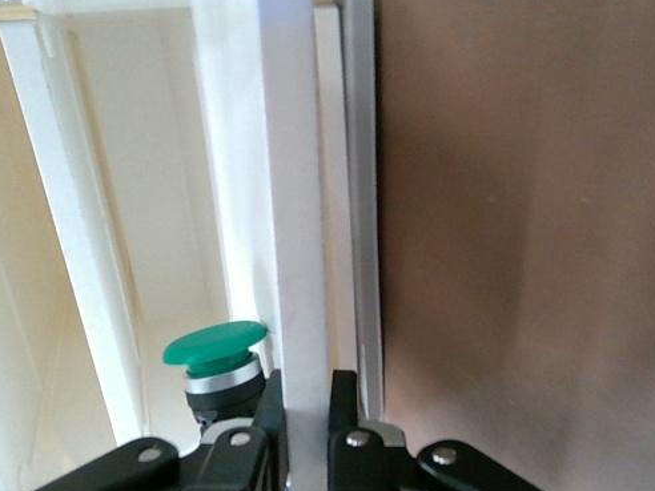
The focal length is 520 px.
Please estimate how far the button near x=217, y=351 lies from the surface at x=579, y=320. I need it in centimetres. 11.7 cm
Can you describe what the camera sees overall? Two black gripper fingers reach up from the bottom of the view, on either side of a long white bar. White and cream panels fill the left side, with a green-topped object in front of them, and a plain brown surface fills the right side.
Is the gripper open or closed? The gripper is partly open, with a gap between its two fingers.
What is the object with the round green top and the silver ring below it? It looks like a mushroom-style push button with a black base.
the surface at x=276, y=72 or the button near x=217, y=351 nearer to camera the surface at x=276, y=72
